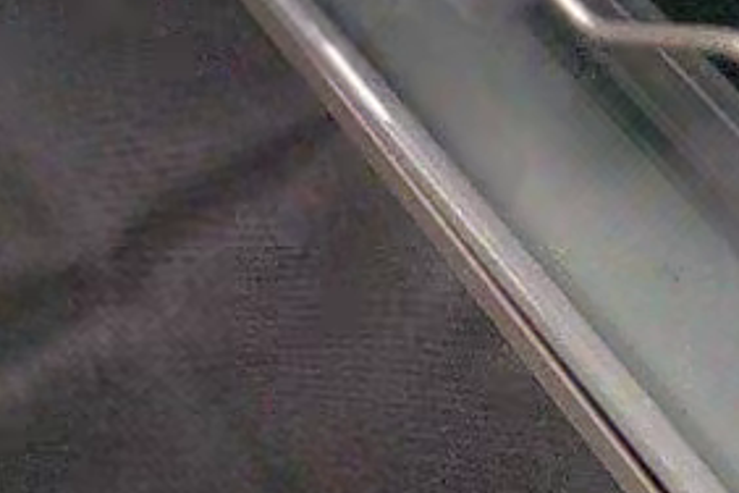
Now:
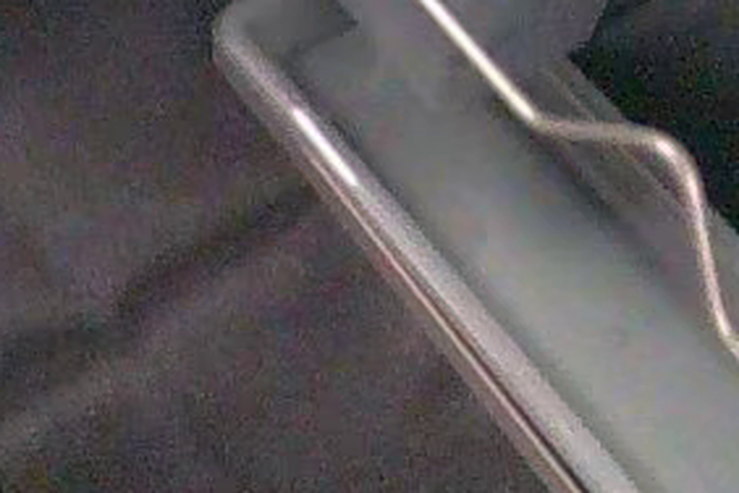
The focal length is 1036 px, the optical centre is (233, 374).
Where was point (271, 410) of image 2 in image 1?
[285, 362]
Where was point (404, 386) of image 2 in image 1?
[433, 336]
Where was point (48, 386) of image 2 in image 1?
[40, 337]
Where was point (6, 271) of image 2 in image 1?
out of view
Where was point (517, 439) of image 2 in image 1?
[558, 394]
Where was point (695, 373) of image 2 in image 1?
out of view
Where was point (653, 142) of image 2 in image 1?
out of view
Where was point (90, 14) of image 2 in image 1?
out of view
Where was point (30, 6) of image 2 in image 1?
out of view
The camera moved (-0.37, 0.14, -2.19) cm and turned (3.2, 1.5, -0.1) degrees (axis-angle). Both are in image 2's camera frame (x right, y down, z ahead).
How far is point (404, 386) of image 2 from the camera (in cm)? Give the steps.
Same point in image 1: (433, 336)
Lens distortion: small
Without the rotation = (433, 336) rotated by (-3.2, -1.5, 0.1) degrees = (405, 394)
Parallax in y = 394 - 386 = 8 px, too small to triangulate
Estimated depth ~ 23.7 cm
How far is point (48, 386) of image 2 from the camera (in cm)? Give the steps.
Same point in image 1: (40, 337)
Lens distortion: small
Without the rotation = (40, 337) rotated by (-3.2, -1.5, 0.1) degrees = (12, 394)
Parallax in x = 12 - 48 = -36 px
Pixels from centre = 12 - 233 = -221 px
Depth = (focal length * move right - pixels from centre * move ahead) / parallax = (1036 * (-0.37) - (-221) * (-2.19)) / (-36) = (-383.32 - 483.99) / (-36) = -867.31 / (-36) = 24.1 cm
